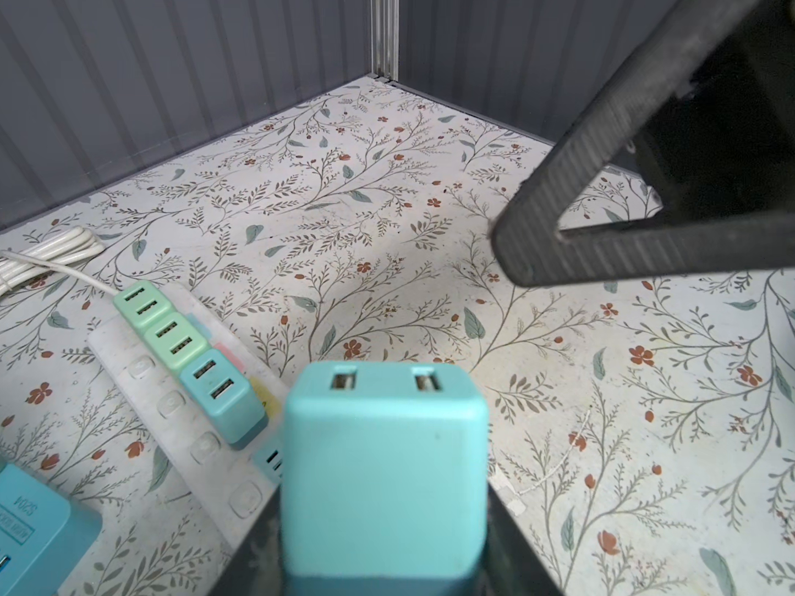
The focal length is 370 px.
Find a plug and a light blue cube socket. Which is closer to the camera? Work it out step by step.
Plug: at (214, 382), depth ~ 20.8 cm
Light blue cube socket: at (387, 426), depth ~ 6.8 cm
Compare the depths: 6.8 < 20.8
Answer: light blue cube socket
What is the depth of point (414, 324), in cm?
32.6
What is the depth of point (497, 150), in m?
0.51
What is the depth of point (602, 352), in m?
0.31
